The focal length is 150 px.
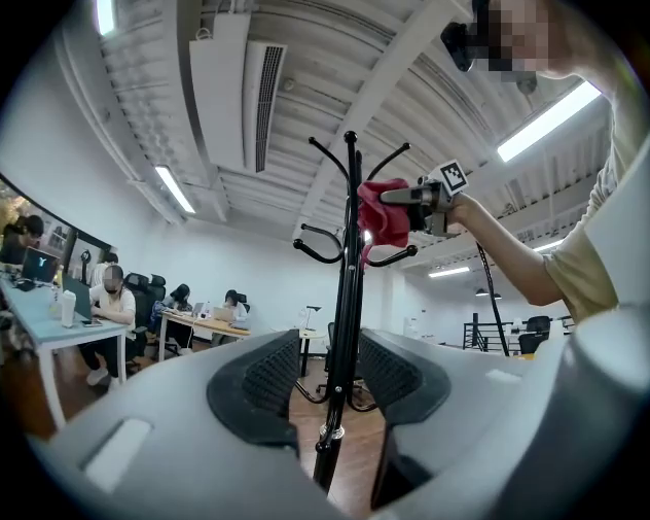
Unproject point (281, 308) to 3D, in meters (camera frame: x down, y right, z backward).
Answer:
(1.027, -0.926, -3.159)

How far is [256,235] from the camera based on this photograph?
3.32 m

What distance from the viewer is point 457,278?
512.1 cm

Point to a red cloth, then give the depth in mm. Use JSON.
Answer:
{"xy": [382, 217], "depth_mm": 293}

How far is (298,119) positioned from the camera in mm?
1272

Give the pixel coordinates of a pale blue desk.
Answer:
[37, 318]

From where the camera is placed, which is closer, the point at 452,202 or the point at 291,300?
the point at 452,202

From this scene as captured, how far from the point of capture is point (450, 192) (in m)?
0.24

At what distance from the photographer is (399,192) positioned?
0.906 ft

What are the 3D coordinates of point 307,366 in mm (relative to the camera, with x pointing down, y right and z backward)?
(2013, -346, -2617)

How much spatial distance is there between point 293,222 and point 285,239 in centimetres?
42.7

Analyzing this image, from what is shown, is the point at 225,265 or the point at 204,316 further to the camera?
the point at 225,265

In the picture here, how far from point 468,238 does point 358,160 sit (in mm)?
3732

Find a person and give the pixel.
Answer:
(111, 291)

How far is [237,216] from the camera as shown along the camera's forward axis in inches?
127.60

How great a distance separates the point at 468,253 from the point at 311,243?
455.8 cm

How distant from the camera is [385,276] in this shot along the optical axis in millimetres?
4354

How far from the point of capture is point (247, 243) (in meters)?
3.21

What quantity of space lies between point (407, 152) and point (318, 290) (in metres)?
3.06

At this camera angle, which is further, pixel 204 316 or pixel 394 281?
pixel 394 281
